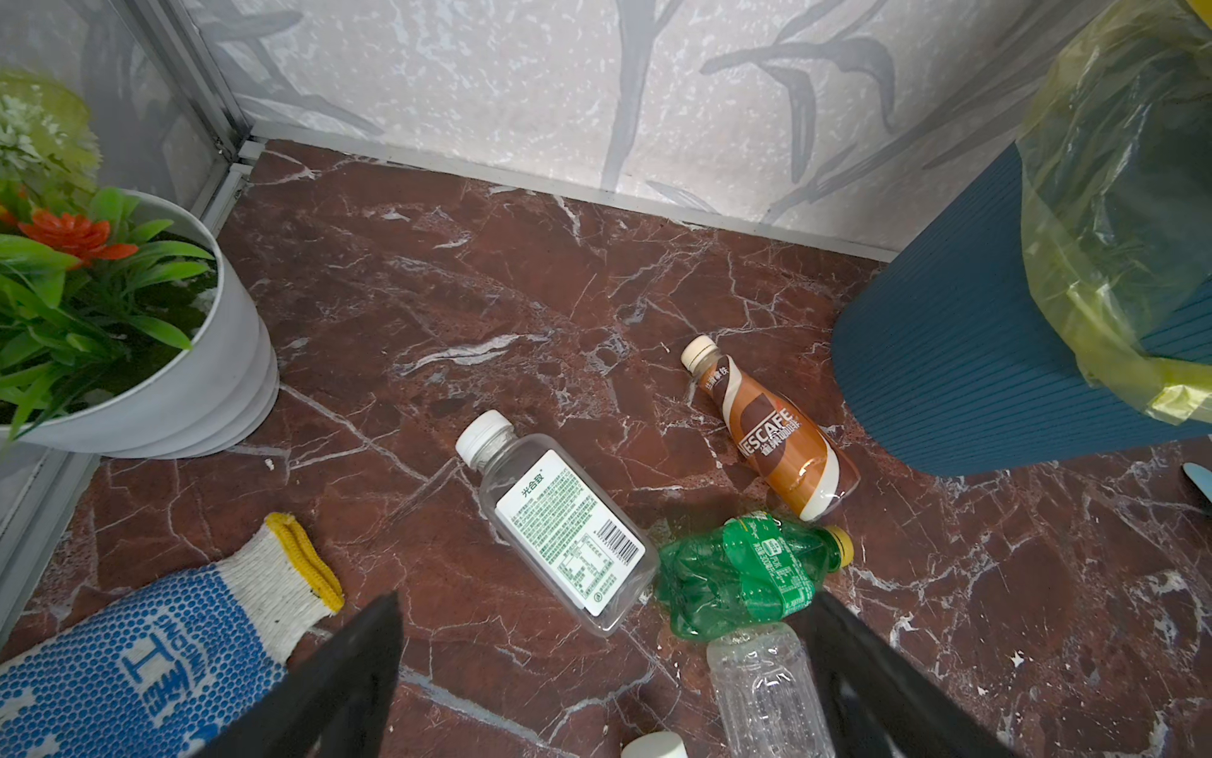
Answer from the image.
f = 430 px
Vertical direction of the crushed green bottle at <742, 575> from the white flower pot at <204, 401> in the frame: down
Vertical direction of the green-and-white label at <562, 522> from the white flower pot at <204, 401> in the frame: down
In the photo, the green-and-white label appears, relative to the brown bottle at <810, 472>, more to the left.
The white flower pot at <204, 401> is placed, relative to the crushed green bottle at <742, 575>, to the left in this shot.
